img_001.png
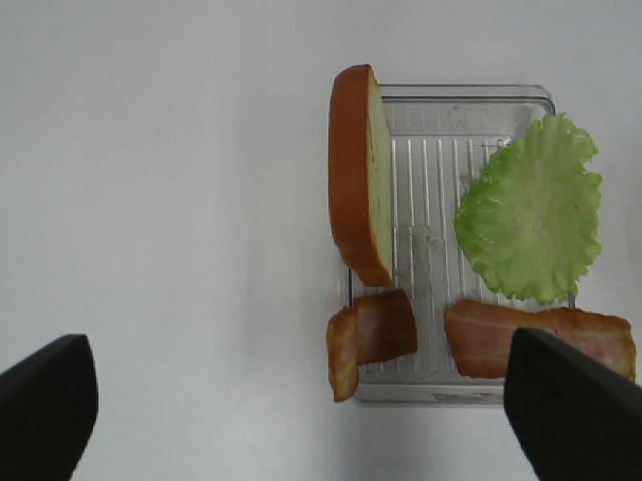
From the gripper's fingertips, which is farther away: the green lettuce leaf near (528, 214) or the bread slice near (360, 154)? The green lettuce leaf.
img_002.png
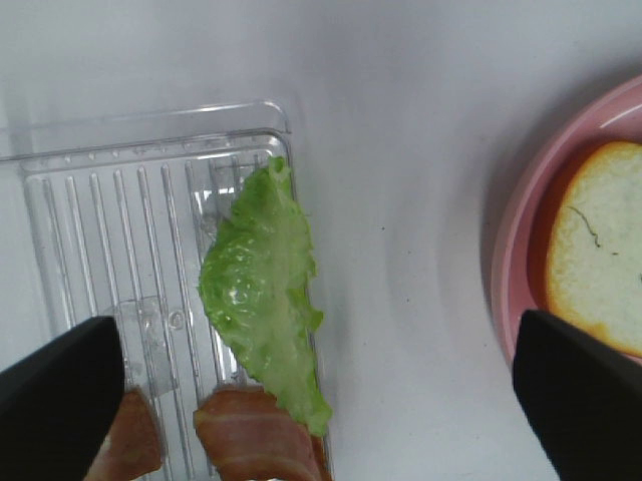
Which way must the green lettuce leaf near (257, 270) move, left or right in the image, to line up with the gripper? Right.
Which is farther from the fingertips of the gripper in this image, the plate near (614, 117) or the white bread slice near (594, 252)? The plate.
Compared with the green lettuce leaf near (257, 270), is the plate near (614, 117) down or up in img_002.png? Up.
